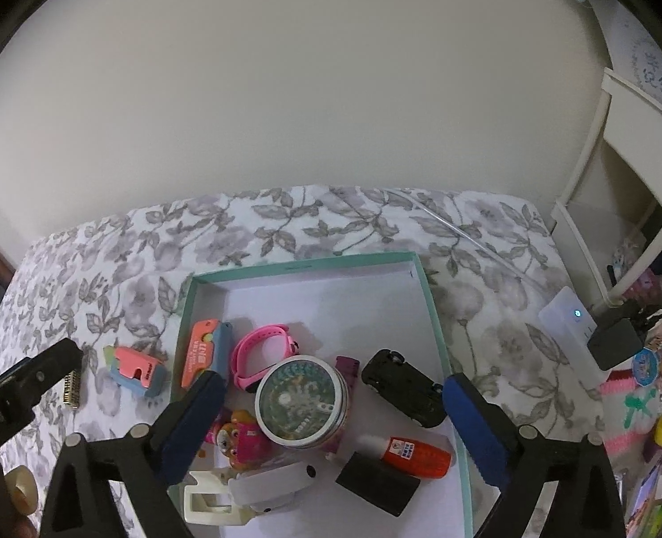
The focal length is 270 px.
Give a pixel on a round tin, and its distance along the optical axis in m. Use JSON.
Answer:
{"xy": [302, 404], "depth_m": 0.176}

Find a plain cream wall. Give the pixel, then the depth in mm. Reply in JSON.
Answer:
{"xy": [282, 92], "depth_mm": 296}

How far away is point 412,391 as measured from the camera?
0.185 metres

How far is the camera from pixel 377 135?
13.19 inches

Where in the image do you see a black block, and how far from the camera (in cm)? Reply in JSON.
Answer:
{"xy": [378, 482], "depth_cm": 13.5}

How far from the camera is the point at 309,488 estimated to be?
0.163 metres

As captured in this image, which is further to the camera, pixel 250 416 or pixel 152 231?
pixel 152 231

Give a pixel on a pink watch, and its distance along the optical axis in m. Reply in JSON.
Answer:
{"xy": [260, 350], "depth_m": 0.238}

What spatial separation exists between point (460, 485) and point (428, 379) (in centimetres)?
9.7

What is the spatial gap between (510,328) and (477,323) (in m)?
0.041

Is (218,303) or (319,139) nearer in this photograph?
(218,303)

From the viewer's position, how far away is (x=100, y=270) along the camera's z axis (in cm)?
33.1

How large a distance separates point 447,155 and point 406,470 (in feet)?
1.242

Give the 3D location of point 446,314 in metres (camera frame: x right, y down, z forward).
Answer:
(0.114, 0.043, 0.250)

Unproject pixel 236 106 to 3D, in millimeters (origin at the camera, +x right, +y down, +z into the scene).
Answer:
(-127, -223, 309)

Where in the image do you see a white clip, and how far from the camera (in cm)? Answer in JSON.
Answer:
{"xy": [211, 502], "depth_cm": 13.8}

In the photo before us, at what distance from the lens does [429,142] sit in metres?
0.333

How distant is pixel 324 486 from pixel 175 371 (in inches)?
6.26

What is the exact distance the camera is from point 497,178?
0.355 meters

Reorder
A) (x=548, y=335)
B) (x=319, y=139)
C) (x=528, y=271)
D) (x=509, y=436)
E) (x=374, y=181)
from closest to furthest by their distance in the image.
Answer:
(x=509, y=436)
(x=548, y=335)
(x=528, y=271)
(x=319, y=139)
(x=374, y=181)

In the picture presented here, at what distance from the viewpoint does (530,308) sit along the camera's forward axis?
0.244 metres

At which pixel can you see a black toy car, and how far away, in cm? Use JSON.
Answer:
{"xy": [404, 388], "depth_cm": 18.6}

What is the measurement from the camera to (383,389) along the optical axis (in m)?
0.186
